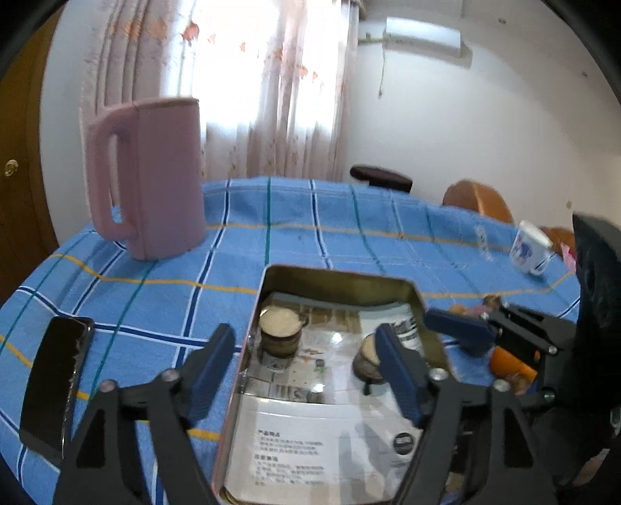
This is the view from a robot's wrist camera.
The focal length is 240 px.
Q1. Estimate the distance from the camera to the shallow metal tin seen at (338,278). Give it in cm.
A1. 22.8

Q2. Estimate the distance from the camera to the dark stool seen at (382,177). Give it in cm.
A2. 192.1

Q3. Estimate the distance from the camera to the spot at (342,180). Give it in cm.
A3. 250.4

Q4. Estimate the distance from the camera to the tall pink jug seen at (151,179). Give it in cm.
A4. 23.2

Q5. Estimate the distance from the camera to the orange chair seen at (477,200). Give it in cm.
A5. 114.4

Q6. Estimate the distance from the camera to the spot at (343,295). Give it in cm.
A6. 24.0

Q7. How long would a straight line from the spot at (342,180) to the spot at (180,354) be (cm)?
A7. 260.4

